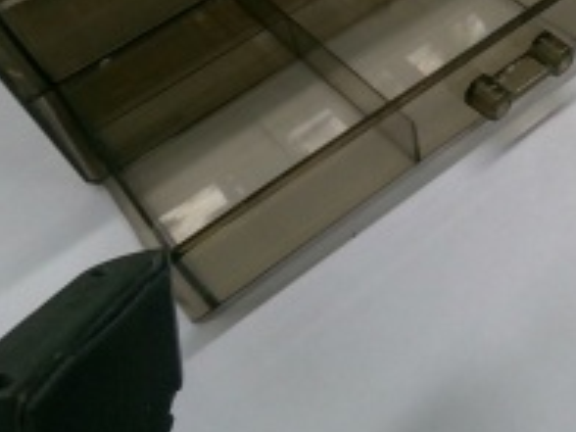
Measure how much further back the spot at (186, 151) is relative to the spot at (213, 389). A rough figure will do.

Around 2 in.

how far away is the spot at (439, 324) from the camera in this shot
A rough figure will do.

Around 6 in.

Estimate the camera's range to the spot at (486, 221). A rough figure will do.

Around 7 in.

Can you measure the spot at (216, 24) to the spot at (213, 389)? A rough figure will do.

Around 4 in.

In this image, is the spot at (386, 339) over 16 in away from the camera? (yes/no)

No.

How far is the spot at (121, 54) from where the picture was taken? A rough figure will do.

Around 8 in.

